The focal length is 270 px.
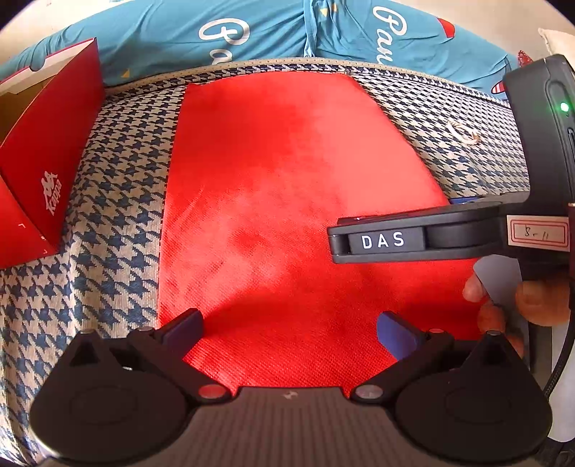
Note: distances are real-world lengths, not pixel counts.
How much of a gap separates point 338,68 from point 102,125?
38.9cm

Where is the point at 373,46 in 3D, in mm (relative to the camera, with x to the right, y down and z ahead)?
(161, -388, 384)

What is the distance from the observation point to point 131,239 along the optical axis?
7.47 inches

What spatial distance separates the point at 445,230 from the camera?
9.6 cm

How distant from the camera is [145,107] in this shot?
0.971 feet

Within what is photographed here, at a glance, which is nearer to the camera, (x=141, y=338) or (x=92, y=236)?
(x=141, y=338)

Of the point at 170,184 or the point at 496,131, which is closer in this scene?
the point at 170,184

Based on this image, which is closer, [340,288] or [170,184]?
[340,288]

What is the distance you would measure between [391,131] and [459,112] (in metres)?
0.26

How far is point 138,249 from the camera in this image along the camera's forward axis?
185mm

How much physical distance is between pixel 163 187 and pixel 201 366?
0.17 metres

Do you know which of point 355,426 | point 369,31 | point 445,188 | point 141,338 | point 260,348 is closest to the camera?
point 355,426

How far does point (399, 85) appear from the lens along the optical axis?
1.264 ft

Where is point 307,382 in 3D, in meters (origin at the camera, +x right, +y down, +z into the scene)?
(0.009, 0.071, 0.131)

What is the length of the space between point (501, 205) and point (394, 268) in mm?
104

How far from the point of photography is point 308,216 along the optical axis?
195mm

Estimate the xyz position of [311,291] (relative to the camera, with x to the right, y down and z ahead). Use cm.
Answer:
(1.4, 2.6, 16.7)

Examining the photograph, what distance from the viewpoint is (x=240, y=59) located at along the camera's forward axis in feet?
1.18

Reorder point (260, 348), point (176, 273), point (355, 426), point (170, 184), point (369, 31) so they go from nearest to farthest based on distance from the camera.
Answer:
1. point (355, 426)
2. point (260, 348)
3. point (176, 273)
4. point (170, 184)
5. point (369, 31)

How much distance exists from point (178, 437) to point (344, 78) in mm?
407

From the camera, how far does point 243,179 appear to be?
21.2 cm

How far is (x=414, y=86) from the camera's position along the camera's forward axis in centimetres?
39.9

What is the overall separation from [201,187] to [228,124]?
0.09 m
